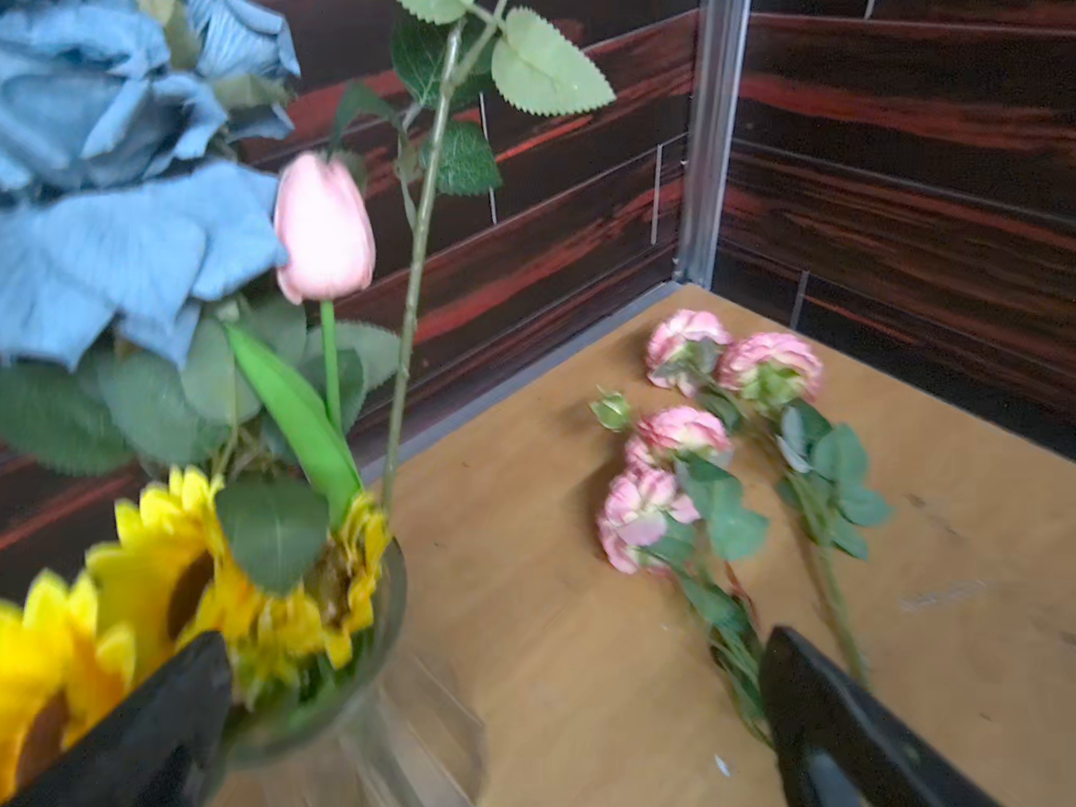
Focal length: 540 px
1. Splitting the image down the middle and listing items per half, on which half's list, left or right, does the long green leaf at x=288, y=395 not appear?
right
2. If someone looks at this photo as it is, which side, right or left, should they search for the pink bloom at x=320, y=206?
left
